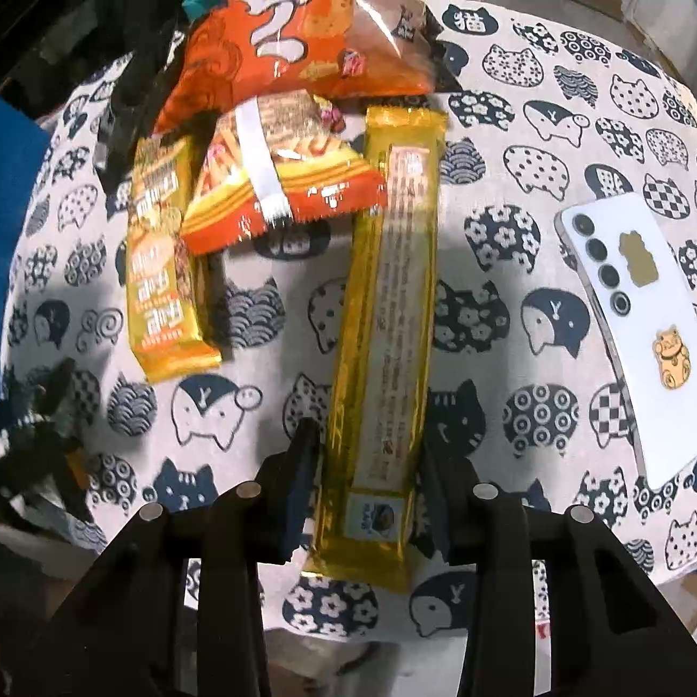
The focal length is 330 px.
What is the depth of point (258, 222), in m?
0.12
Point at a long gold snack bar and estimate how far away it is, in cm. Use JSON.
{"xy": [380, 349], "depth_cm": 11.0}
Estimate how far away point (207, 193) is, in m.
0.11
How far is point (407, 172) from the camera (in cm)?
12.3
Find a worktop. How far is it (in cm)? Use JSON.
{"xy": [568, 160], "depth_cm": 14.6}
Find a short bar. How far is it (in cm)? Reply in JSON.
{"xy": [165, 257], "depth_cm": 12.5}
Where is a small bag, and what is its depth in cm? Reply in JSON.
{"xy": [279, 177], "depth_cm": 10.7}
